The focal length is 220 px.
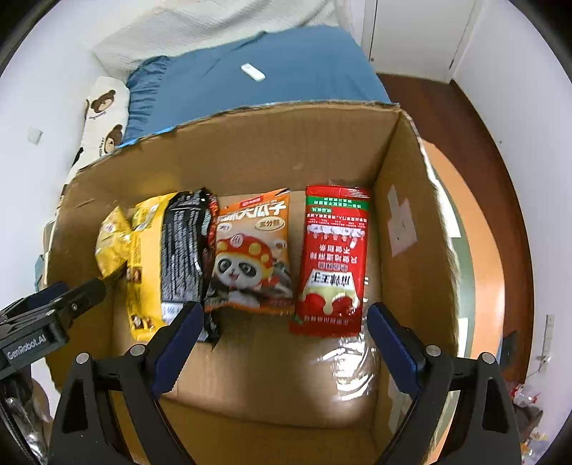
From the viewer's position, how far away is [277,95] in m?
0.681

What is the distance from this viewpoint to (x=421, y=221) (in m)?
0.108

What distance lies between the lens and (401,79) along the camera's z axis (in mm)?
1160

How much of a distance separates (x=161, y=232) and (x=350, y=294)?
173 millimetres

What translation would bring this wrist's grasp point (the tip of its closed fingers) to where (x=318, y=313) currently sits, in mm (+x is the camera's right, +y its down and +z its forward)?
(26, 20, 43)

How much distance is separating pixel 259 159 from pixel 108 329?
0.269 meters

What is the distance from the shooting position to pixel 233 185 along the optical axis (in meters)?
0.210

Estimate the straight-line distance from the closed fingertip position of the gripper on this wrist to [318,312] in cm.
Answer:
5.4

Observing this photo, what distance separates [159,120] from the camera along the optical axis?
29.52 inches

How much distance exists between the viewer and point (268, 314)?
0.185 m

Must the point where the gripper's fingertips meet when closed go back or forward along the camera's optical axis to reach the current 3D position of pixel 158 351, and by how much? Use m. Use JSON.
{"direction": "back", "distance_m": 0.067}

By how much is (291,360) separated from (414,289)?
0.117m

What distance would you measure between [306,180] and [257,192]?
53mm

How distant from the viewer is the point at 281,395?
0.165 metres

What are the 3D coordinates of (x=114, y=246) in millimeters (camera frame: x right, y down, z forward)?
(-174, 4, 178)

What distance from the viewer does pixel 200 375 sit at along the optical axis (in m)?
0.179

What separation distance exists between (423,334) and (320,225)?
0.120 meters

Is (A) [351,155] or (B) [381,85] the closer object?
(A) [351,155]

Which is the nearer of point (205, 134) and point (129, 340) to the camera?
point (205, 134)

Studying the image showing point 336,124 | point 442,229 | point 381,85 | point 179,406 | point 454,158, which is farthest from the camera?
point 454,158

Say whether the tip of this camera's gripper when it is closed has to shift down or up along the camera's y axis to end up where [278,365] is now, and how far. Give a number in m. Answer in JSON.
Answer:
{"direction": "down", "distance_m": 0.070}

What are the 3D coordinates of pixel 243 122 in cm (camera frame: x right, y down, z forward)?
(-2.8, -8.4, 13.7)

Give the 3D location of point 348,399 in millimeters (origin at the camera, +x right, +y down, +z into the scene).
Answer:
(56, 137, 154)

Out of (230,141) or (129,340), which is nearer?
(230,141)

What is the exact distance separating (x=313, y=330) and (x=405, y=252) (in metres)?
0.095

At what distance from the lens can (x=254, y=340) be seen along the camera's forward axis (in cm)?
18.0

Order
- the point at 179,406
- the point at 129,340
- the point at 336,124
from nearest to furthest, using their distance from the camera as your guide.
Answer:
1. the point at 336,124
2. the point at 179,406
3. the point at 129,340
